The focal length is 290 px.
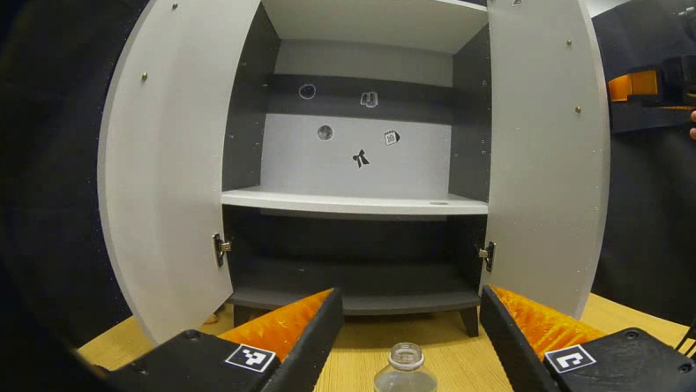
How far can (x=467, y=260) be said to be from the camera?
0.53 m

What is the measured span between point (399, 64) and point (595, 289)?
1312 millimetres

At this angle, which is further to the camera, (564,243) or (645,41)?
(645,41)

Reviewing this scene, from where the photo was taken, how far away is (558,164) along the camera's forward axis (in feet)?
0.85

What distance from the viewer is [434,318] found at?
60.7 centimetres

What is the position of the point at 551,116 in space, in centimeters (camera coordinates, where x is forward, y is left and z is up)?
(26.6, -23.9, 10.6)

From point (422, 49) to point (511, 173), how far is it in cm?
47.1

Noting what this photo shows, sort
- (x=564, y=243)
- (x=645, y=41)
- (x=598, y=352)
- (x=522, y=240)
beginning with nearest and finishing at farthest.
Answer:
1. (x=598, y=352)
2. (x=564, y=243)
3. (x=522, y=240)
4. (x=645, y=41)

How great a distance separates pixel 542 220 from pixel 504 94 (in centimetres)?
24.0

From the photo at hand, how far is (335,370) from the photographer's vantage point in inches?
17.41

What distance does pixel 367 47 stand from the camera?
0.63 meters

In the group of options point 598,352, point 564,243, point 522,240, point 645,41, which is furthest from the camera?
point 645,41

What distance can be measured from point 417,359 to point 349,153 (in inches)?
21.83

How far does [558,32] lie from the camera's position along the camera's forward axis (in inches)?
8.65

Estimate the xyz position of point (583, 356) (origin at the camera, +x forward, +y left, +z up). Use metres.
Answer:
(0.053, -0.068, -0.063)

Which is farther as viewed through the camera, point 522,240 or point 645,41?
point 645,41

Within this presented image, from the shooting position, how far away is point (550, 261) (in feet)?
0.89

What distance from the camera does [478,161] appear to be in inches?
19.61

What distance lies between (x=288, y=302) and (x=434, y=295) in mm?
265

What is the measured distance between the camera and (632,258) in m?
0.65

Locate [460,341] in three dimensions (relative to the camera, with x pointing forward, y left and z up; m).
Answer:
(0.500, -0.211, -0.359)

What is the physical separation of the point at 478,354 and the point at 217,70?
0.71 m

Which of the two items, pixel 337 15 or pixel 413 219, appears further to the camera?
pixel 413 219
